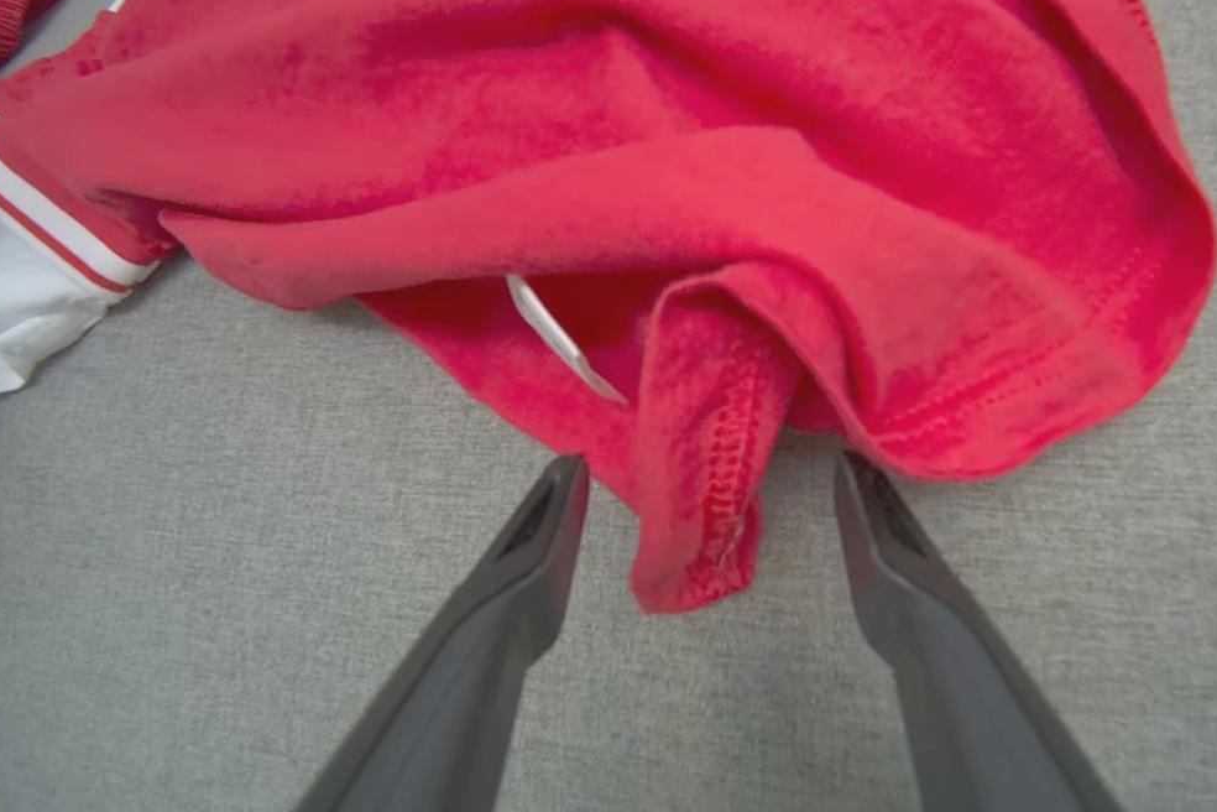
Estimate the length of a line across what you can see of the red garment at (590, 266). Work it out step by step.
Real span ~ 22.3 cm
Edges: (205, 266), (1213, 266)
Apparent span = 1213 - 205 = 1008 px
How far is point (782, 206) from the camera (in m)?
0.09
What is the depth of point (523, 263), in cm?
10.5
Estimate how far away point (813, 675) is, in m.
0.11
